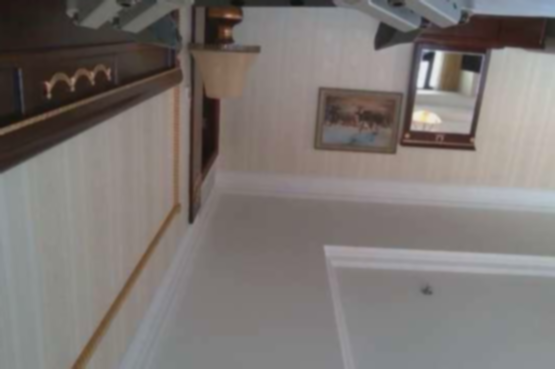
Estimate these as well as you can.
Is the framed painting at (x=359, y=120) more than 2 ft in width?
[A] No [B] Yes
B
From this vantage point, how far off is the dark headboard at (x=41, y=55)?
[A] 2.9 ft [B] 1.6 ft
A
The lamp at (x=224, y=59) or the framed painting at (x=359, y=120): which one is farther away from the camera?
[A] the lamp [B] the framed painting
B
